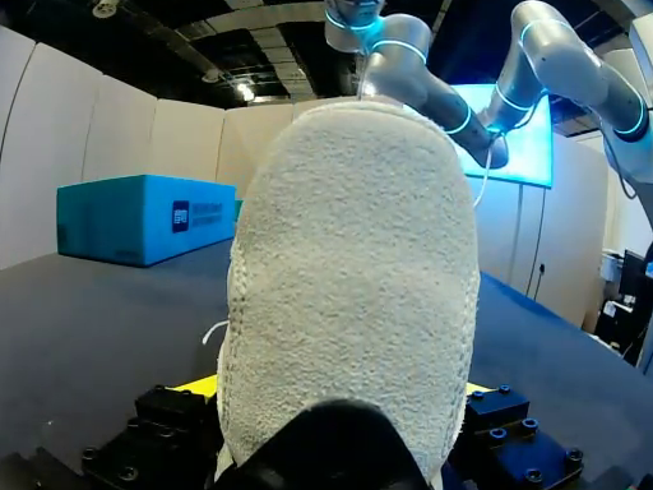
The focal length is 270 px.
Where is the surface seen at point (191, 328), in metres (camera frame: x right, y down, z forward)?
(-0.112, 0.066, 0.196)

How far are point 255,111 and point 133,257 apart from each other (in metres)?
2.649

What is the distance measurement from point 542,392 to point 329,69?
19.619 feet

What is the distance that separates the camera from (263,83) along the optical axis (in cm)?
512.1

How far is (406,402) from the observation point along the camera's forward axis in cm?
4.9

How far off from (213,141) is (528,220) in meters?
3.146

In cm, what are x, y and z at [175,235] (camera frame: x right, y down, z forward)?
(-26.7, -2.3, 42.5)

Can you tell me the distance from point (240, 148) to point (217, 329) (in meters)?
2.768

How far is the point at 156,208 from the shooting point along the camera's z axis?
0.360m

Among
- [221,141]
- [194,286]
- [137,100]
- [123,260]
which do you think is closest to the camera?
[194,286]

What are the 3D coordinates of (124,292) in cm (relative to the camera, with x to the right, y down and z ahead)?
(-23.2, 4.8, 24.2)

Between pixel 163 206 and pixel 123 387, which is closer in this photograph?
pixel 123 387

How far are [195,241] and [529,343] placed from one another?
568mm

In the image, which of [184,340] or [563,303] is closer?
[184,340]

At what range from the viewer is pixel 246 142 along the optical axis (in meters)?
2.587

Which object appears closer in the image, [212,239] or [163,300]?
[163,300]

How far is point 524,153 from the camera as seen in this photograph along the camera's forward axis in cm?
119.0

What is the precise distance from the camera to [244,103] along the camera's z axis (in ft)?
17.694

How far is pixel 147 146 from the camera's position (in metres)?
1.938

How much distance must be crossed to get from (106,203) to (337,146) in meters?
0.455

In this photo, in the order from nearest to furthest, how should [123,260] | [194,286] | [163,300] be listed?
[163,300], [194,286], [123,260]

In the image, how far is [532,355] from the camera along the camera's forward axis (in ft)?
0.601

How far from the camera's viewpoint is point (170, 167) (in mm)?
2218
